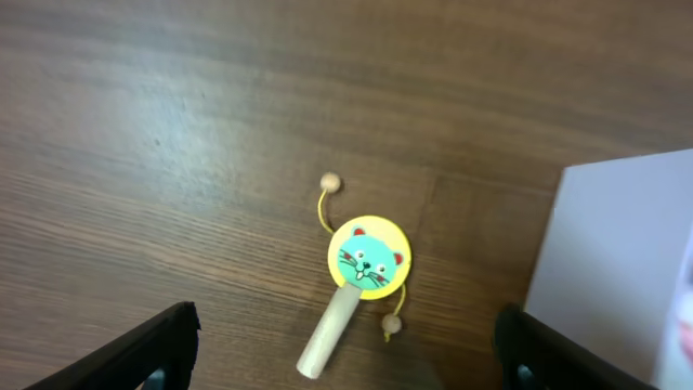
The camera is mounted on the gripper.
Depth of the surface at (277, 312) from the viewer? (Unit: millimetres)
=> Estimated at 220 mm.
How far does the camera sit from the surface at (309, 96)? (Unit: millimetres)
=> The depth is 225 mm.
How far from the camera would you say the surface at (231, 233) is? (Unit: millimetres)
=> 220 mm.
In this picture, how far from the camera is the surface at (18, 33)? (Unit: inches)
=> I'd estimate 8.6 in.
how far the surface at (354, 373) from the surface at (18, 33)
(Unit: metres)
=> That's roughly 0.301 m.
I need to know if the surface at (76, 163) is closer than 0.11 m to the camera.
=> no
